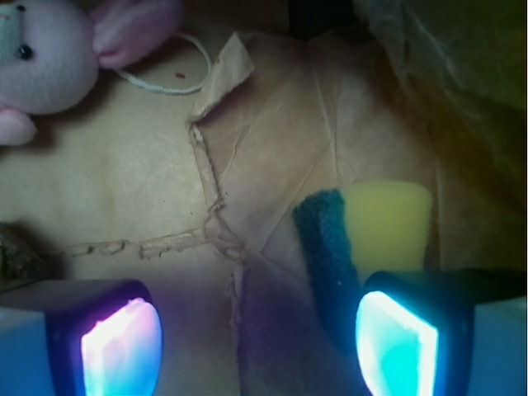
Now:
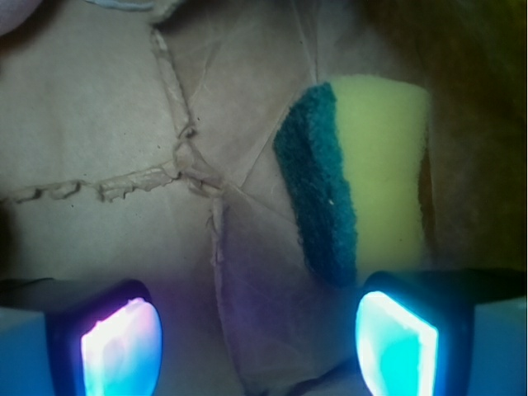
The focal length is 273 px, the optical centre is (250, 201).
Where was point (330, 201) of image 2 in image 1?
[338, 282]
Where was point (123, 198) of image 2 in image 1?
[159, 257]
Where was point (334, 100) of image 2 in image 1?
[343, 203]
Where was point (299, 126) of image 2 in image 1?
[312, 217]
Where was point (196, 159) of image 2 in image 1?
[222, 229]
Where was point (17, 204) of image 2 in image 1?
[73, 257]
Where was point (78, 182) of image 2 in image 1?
[123, 242]
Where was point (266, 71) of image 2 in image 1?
[289, 148]
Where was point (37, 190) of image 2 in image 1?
[90, 247]
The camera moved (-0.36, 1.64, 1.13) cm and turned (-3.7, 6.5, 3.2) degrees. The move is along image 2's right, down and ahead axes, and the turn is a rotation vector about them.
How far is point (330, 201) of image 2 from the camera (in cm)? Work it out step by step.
In image 1: (338, 282)
Lens distortion: small
Corrected for the turn = (338, 282) rotated by (3.7, -6.5, -3.2) degrees = (307, 257)
Shift in y = 257 - 201 = 56 px
Pixels from centre = 257 - 201 = 56 px
Depth = (focal length · move down - pixels from centre · move ahead) / shift = (273 · 1.64 - 56 · 1.13) / 56 = (447.72 - 63.28) / 56 = 384.44 / 56 = 6.9 cm
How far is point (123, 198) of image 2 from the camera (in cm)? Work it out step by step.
In image 1: (159, 257)
Lens distortion: small
Corrected for the turn = (159, 257) rotated by (3.7, -6.5, -3.2) degrees = (127, 247)
Shift in y = 247 - 198 = 49 px
Pixels from centre = 247 - 201 = 46 px
Depth = (focal length · move down - pixels from centre · move ahead) / shift = (273 · 1.64 - 46 · 1.13) / 49 = (447.72 - 51.98) / 49 = 395.74 / 49 = 8.1 cm
